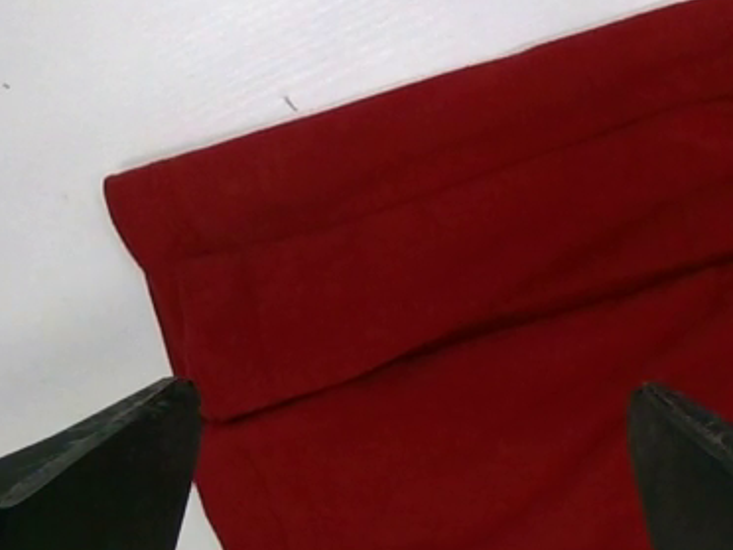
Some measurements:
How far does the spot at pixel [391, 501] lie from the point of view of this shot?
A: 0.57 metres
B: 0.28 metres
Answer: B
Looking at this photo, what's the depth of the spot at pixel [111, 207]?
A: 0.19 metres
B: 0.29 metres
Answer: B
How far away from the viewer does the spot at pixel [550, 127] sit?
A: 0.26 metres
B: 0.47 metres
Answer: A
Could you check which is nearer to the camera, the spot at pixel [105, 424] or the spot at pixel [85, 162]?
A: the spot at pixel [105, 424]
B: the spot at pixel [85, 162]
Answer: A
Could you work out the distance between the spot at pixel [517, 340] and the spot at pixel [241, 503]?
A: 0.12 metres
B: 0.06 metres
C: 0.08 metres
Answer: A
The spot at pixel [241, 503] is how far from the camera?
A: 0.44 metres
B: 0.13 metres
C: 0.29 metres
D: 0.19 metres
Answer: C
